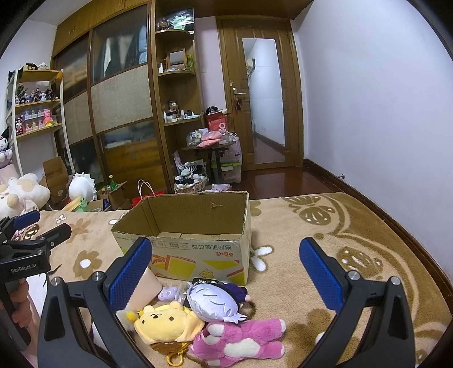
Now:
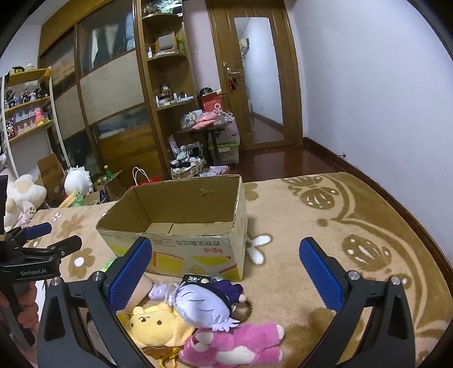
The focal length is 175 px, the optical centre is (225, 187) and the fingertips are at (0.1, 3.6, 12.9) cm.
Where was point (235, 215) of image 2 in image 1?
[245, 225]
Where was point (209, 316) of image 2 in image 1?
[221, 309]
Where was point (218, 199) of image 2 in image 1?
[226, 212]
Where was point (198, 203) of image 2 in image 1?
[207, 215]
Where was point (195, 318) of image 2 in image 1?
[209, 311]
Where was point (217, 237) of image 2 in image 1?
[229, 241]
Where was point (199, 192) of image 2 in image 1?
[209, 205]
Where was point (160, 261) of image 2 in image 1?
[172, 265]
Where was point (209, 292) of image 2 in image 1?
[220, 289]
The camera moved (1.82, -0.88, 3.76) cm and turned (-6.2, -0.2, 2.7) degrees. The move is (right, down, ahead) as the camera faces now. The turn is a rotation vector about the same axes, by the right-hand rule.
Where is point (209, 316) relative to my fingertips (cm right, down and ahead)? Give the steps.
In image 1: (221, 309)
Lens distortion: too large to triangulate
Estimated depth: about 14.1 cm
Right of the camera: about -1.7 cm
Down from the camera: about 13.0 cm
Offset = (right, down, depth) - fingertips = (-1.7, 13.0, 14.1) - (0.1, 3.6, 12.9) = (-1.8, 9.4, 1.2) cm
Is that point where the fingertips would close? no
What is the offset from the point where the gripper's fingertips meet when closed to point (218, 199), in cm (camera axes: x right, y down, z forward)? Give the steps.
In image 1: (226, 212)
Lens distortion: small
With the camera's turn undone = (226, 212) rotated by (6.2, 0.2, -2.7) degrees = (227, 193)
Shift in x = 227 - 218 = 9 px, too small to triangulate
Estimated depth: about 33.6 cm
Right of the camera = (x - centre x) * depth / focal length = (218 - 225) * 33.6 / 175 = -1.3 cm
Down from the camera = (y - centre y) * depth / focal length = (199 - 187) * 33.6 / 175 = 2.3 cm
Offset = (right, down, depth) - fingertips = (-1.3, 2.3, 33.6) - (0.1, 3.6, 12.9) = (-1.4, -1.3, 20.7) cm
Is that point where the fingertips would close? no
